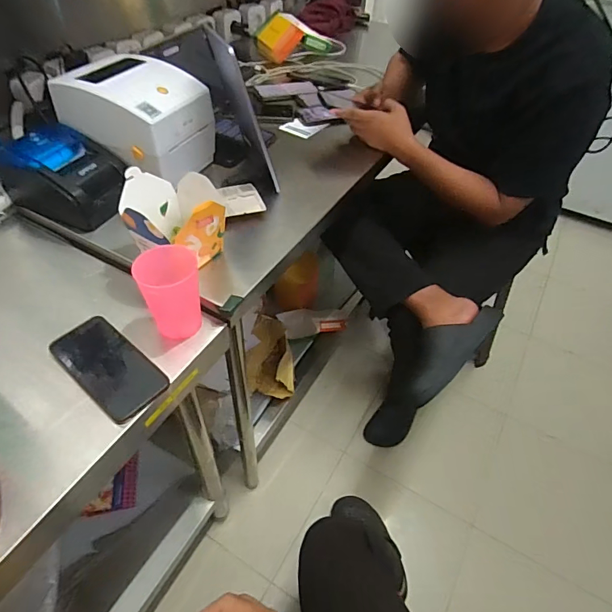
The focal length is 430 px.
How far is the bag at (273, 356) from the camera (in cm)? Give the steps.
Edge pixels: (267, 315), (271, 397)
Actual span ≈ 23.9 cm
Span in pixels = sqrt((271 - 267)^2 + (397 - 315)^2) = 82 px
Distance = focal length * actual span / span in pixels = 430 * 23.9 / 82 = 125.3 cm
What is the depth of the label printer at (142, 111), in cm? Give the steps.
Edge pixels: (55, 77), (205, 168)
Actual span ≈ 32.1 cm
Span in pixels = sqrt((205 - 55)^2 + (168 - 77)^2) = 175 px
Distance = focal length * actual span / span in pixels = 430 * 32.1 / 175 = 78.9 cm
